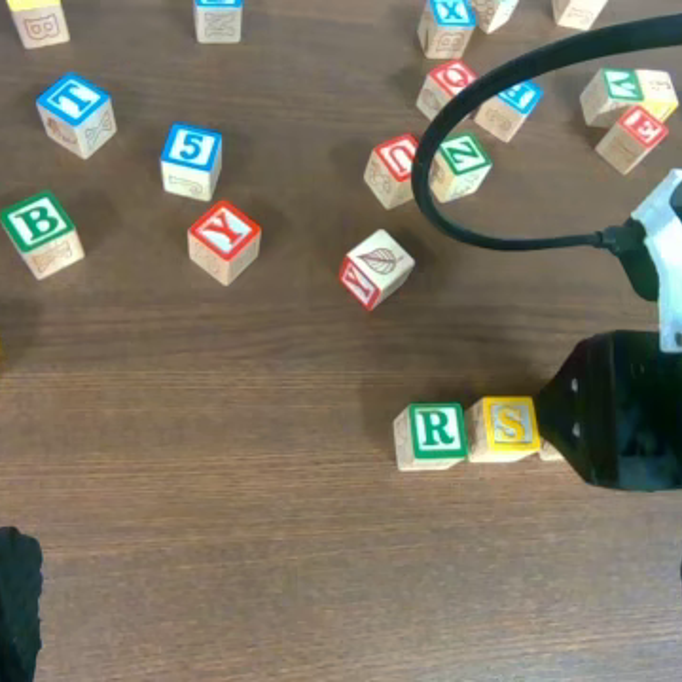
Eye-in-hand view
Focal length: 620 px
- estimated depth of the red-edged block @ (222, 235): 345 millimetres
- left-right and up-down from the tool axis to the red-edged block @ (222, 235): 67 millimetres to the left, then 26 millimetres down
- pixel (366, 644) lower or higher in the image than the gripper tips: lower
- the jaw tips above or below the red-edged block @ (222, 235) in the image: below
